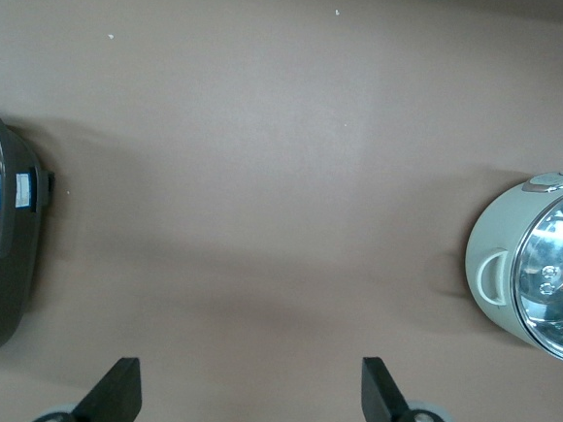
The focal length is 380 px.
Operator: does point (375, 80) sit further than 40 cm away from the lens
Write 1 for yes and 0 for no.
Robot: 1
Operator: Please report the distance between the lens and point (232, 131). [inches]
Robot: 22.7 in.
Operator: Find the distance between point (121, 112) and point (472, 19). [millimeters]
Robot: roughly 543 mm
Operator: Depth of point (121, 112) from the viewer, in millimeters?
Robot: I'd say 571 mm.
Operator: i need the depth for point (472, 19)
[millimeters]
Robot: About 569 mm from the camera.
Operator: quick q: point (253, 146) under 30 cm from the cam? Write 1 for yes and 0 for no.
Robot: 0
